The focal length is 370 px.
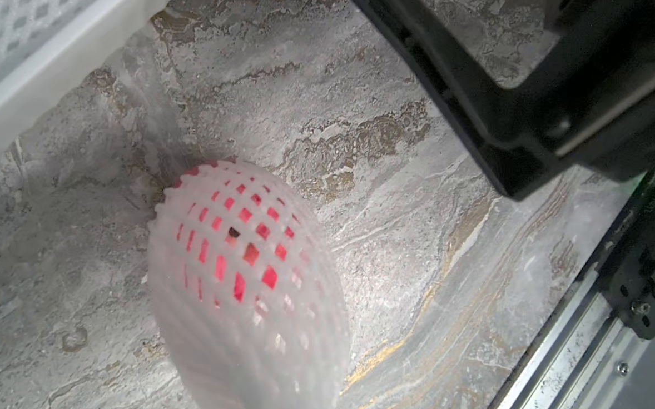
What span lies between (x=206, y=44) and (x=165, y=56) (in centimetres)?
2.4

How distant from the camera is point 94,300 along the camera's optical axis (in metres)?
0.191

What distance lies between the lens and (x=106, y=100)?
0.199 metres

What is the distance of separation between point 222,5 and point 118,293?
0.552 ft

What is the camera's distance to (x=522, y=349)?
29.6 cm

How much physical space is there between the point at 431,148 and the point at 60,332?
254 millimetres

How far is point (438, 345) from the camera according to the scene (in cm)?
26.9

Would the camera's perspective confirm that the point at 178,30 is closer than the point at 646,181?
Yes

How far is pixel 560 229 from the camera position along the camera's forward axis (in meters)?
0.314

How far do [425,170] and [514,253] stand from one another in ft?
0.315

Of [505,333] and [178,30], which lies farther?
[505,333]

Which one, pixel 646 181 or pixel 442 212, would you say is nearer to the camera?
pixel 442 212

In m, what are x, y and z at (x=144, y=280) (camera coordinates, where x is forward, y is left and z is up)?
(0.201, 0.105, -0.041)

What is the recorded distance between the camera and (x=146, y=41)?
209 millimetres

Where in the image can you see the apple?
(268, 277)

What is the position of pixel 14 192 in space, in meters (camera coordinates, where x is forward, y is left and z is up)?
(0.180, 0.164, 0.006)

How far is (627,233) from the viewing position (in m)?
0.340

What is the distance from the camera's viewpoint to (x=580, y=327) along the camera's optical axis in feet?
1.042
